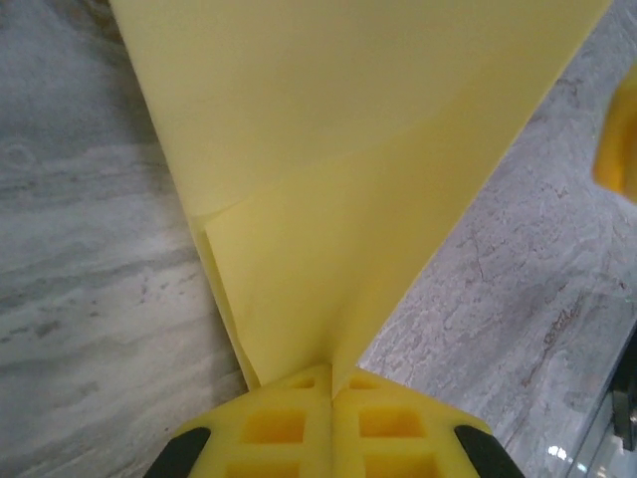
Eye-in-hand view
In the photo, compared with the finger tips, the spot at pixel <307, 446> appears lower.
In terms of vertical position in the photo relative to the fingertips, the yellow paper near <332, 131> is further up.
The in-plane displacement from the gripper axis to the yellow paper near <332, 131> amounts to 1 mm to the right and 55 mm up.
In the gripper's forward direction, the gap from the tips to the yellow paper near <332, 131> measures 24 mm.
